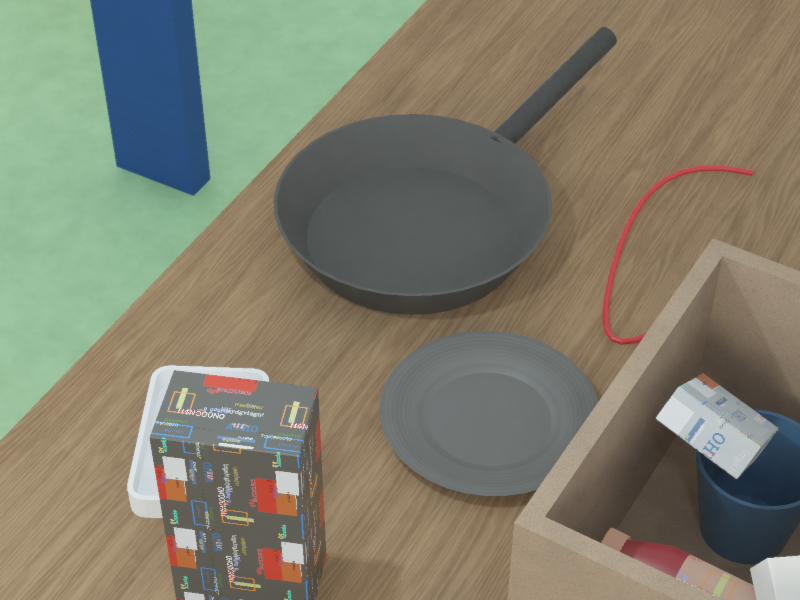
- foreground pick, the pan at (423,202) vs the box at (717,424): The box.
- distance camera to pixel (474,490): 1154 millimetres.
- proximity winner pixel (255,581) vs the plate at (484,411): Pixel (255,581).
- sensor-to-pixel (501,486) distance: 1158 millimetres.
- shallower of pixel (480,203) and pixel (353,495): Pixel (353,495).
